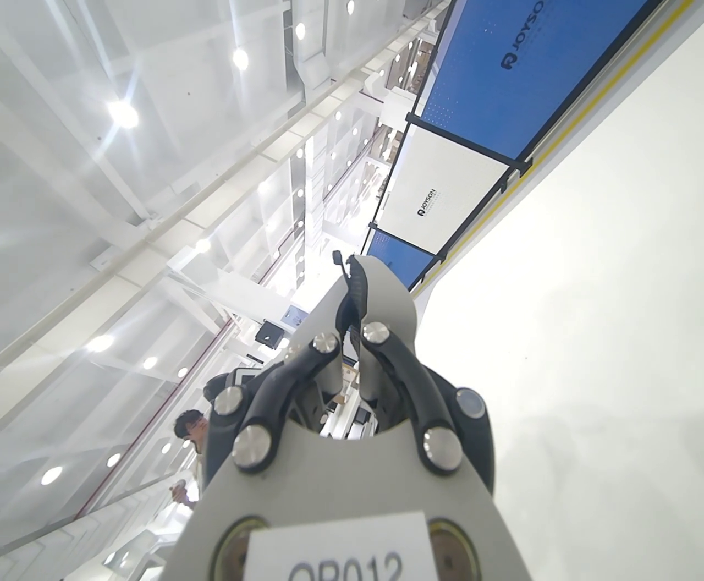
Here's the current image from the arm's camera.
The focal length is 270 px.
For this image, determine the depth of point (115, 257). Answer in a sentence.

The camera sees point (115, 257) at a depth of 306 cm.

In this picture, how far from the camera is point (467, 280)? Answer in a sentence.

Along the camera's viewing axis, point (467, 280) is 50 cm out.

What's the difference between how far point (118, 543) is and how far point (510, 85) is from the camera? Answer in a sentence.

The front-to-back separation from point (510, 85) back to point (118, 543) is 227 cm.

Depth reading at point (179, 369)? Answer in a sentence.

From where the picture was taken, point (179, 369) is about 492 cm away.

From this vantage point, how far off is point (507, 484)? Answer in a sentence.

The scene depth at point (507, 484) is 21 cm.

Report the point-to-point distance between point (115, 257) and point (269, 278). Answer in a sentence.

The distance of point (115, 257) from point (269, 278) is about 303 cm.

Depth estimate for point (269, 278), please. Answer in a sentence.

The scene depth at point (269, 278) is 592 cm.

